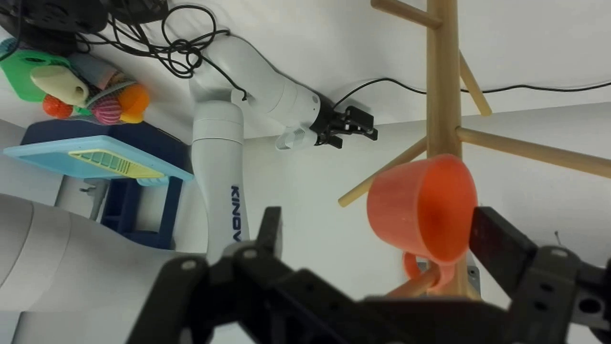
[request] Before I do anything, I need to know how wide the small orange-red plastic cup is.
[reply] It measures about 0.063 m.
